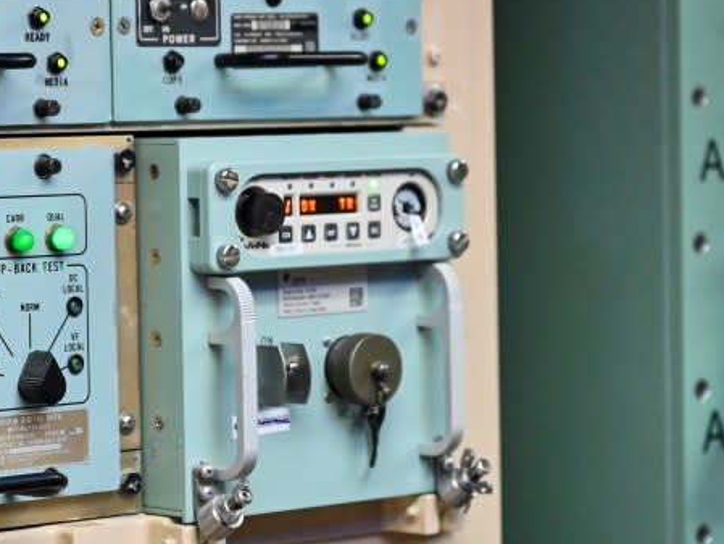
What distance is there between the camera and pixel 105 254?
2.72 meters

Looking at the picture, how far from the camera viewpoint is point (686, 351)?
340 cm

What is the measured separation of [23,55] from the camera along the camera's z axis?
2.60 m

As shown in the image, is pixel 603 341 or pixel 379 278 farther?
pixel 603 341

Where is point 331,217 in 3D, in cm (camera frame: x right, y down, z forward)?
(-4, -7, 278)

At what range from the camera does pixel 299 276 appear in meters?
2.81

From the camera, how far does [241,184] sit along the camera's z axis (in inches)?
106

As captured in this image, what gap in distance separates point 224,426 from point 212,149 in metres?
0.36

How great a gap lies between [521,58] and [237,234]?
115 cm

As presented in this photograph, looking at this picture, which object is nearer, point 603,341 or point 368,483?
point 368,483

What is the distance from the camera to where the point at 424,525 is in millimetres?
2979

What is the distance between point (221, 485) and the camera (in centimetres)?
273

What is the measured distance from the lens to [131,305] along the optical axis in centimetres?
278

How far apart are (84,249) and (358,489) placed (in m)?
0.51

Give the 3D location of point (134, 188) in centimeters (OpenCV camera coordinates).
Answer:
(-30, -11, 278)

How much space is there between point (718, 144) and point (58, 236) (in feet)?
4.06

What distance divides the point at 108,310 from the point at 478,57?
0.71 metres

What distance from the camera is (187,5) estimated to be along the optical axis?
2.78 meters

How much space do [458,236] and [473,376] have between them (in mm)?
288

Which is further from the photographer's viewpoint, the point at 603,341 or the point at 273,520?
the point at 603,341

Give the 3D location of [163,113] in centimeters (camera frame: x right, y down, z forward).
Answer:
(-26, -21, 276)
